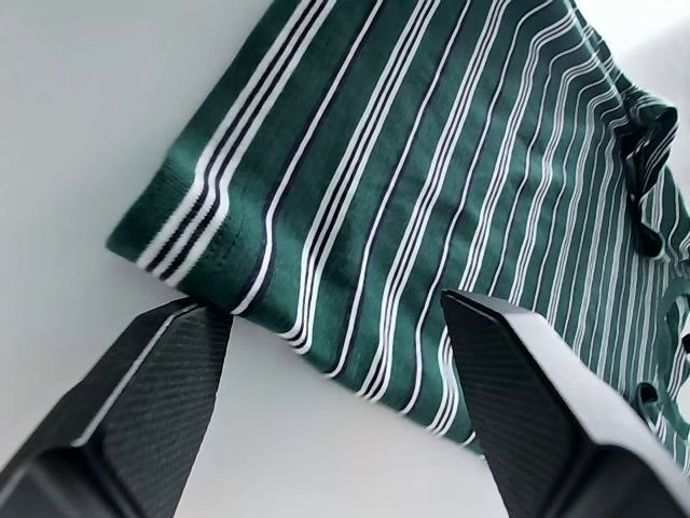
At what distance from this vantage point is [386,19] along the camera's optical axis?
13.1 centimetres

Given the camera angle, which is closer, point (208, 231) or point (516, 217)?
point (208, 231)

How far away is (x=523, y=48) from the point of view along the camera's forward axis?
0.604 feet

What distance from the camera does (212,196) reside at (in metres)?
0.086

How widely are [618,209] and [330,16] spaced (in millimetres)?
264

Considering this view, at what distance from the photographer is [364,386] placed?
4.76 inches

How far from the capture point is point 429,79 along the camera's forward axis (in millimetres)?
146

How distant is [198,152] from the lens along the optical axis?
3.57 inches

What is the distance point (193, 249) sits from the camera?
3.21 inches

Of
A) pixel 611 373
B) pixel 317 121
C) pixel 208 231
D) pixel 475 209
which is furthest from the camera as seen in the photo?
pixel 611 373

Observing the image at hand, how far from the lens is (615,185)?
0.832 ft

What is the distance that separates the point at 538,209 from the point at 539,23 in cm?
10.6

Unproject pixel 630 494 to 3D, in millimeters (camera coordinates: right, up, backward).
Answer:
(40, -30, -45)

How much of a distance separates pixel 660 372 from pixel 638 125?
0.677 feet

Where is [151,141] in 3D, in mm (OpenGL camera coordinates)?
(-53, 38, -91)

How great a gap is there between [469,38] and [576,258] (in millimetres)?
152

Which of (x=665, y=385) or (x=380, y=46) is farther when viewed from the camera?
(x=665, y=385)

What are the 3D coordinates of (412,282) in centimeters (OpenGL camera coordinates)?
(2.9, -0.2, -13.8)

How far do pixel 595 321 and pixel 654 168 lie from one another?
0.449ft

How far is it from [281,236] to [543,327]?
0.240ft

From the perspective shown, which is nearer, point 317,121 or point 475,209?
point 317,121

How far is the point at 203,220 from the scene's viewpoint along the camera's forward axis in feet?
0.272

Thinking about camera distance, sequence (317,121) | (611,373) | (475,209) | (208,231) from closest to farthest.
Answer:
(208,231)
(317,121)
(475,209)
(611,373)
